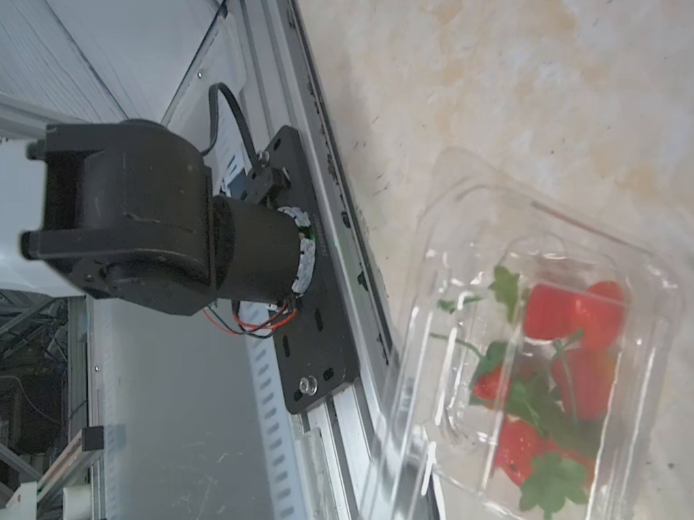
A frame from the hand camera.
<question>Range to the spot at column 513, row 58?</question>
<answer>That's 22.2 cm.</answer>
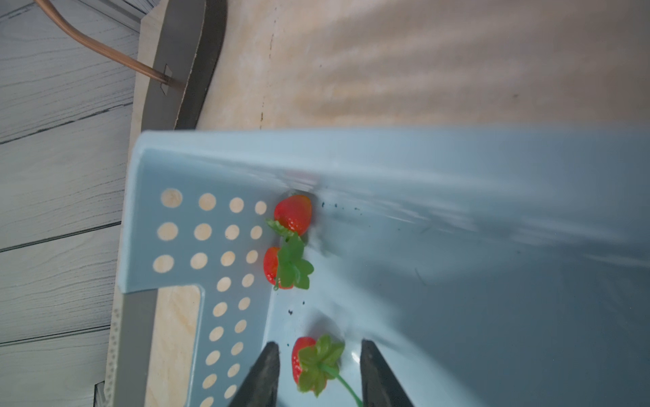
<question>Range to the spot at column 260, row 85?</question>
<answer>That's 17.7 cm.</answer>
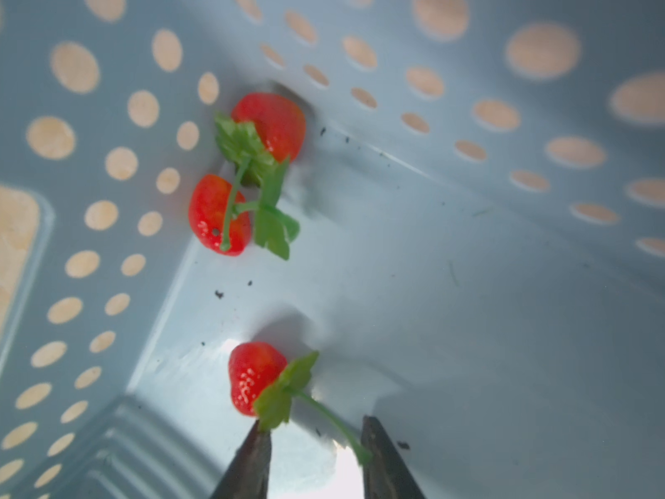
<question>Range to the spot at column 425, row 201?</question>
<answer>That's 9.3 cm.</answer>
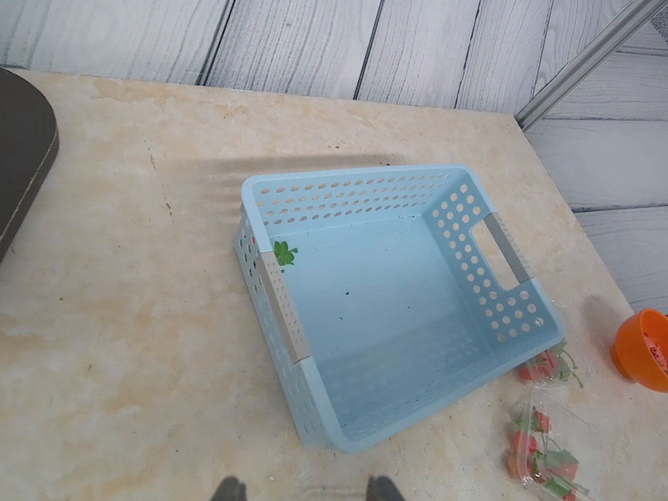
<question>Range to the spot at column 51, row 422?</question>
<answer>That's 22.3 cm.</answer>
